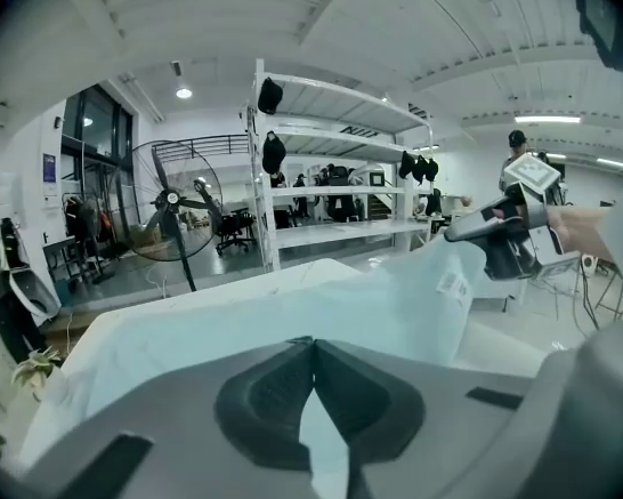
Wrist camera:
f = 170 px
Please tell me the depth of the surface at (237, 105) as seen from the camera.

4.97 metres

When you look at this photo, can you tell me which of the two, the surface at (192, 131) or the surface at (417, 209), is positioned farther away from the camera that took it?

the surface at (192, 131)

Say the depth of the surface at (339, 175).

2.56 metres

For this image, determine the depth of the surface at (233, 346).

0.22 metres

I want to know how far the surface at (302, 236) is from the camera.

1.37 metres

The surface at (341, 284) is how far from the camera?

0.38 metres

